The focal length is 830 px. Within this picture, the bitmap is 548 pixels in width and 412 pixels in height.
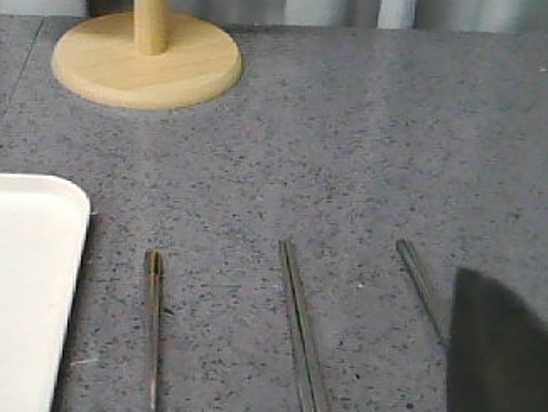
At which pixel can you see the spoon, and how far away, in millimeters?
(417, 282), 466 millimeters

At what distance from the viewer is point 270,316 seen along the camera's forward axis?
0.436m

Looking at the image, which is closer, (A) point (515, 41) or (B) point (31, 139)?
(B) point (31, 139)

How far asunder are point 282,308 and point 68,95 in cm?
25.5

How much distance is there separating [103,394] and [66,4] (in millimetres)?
423

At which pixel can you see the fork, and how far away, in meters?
[150,390], 0.389 meters

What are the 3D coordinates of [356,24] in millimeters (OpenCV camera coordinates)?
(74, -163, 743)

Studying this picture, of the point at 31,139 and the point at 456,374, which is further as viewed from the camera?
the point at 31,139

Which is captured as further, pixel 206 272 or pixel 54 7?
pixel 54 7

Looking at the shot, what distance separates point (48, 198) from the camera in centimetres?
48.8

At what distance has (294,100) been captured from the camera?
2.028ft

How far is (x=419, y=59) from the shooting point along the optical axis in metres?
0.690

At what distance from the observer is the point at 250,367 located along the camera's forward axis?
1.338 feet

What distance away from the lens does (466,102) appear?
25.09 inches

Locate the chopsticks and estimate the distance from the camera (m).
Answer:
[312, 401], 0.395 m

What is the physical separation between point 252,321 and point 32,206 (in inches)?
6.04

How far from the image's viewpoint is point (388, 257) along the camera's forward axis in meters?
0.482

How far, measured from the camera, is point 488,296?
116 millimetres

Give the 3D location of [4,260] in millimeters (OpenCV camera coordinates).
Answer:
(-147, 30, 447)

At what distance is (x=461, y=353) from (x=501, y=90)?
572 millimetres

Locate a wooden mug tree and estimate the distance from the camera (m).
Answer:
[147, 5], 0.615 m
